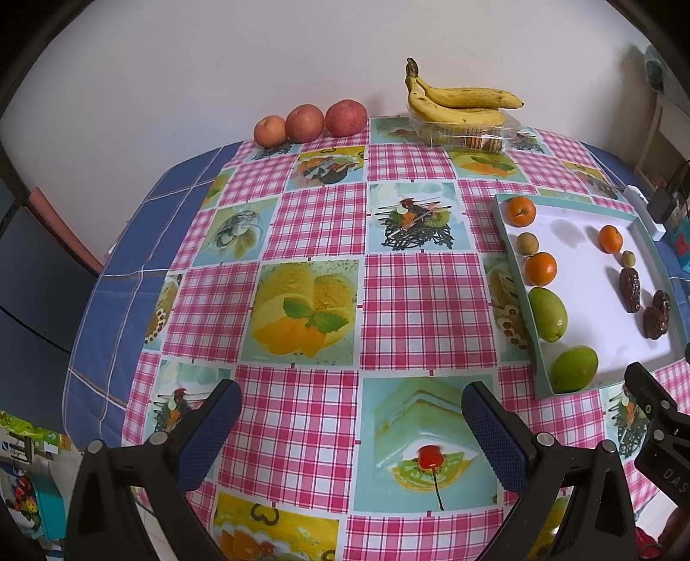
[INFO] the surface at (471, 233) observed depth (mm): 270
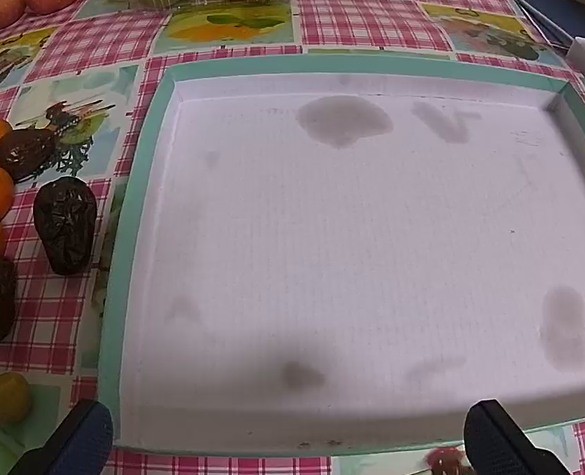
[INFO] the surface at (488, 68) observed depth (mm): 264
